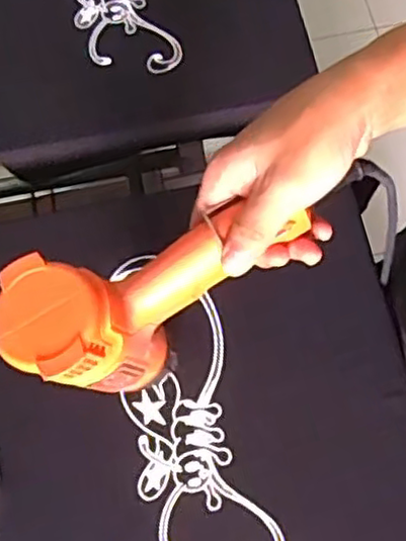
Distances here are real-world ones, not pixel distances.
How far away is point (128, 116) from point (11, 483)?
1.164 ft

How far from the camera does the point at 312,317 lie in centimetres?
59.6

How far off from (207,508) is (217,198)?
0.271 metres

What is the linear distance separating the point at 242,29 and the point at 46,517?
1.605 ft

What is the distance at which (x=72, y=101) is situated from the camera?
2.304ft

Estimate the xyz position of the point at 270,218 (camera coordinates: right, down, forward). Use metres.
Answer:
(0.037, -0.028, 0.371)

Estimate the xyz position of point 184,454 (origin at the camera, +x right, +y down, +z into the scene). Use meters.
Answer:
(-0.014, 0.148, 0.565)

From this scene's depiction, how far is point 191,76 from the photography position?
2.328ft

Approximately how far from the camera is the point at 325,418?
58.1 centimetres

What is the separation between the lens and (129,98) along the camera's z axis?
0.702 metres

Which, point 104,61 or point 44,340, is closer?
point 44,340

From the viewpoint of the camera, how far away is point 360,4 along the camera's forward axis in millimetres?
1866

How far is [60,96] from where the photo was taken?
705 mm

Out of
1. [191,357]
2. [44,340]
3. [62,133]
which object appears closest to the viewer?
[44,340]

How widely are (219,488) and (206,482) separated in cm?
1.2

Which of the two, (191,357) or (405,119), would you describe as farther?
(191,357)

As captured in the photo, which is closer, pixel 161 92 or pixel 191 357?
pixel 191 357

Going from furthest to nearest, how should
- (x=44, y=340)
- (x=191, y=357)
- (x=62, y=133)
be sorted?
(x=62, y=133) > (x=191, y=357) > (x=44, y=340)

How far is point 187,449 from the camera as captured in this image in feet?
1.859

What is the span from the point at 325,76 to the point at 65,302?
0.190 meters

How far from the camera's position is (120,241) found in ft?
2.104

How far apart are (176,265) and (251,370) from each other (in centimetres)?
20.8

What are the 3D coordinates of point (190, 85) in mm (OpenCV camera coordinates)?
(-12, -189, 700)
